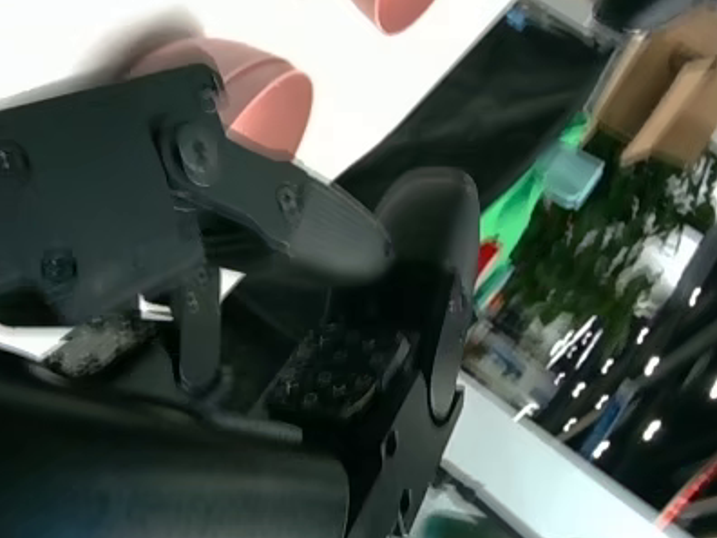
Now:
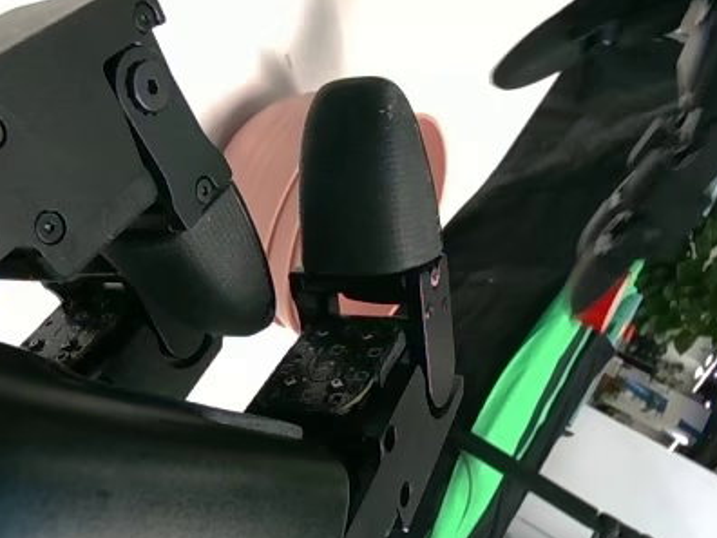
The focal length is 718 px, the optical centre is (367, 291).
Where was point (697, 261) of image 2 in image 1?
[572, 242]
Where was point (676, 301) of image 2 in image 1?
[546, 277]
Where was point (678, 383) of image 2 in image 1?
[537, 354]
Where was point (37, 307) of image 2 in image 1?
out of view
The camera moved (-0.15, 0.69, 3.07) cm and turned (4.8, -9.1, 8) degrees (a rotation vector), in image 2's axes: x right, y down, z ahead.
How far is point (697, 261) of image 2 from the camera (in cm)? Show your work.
Same point in image 1: (572, 242)
Lens distortion: small
With the camera's turn undone = (572, 242) rotated by (-4.8, 9.1, -8) degrees = (696, 263)
Shift in y = 263 - 261 = 2 px, too small to triangulate
Depth by eye ~ 314.8 cm
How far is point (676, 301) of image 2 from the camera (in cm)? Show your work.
Same point in image 1: (546, 277)
Lens distortion: small
With the camera's turn undone = (546, 277) rotated by (-4.8, 9.1, -8) degrees = (673, 304)
Shift in x = 673 - 676 = -3 px, too small to triangulate
Depth by eye ~ 315.3 cm
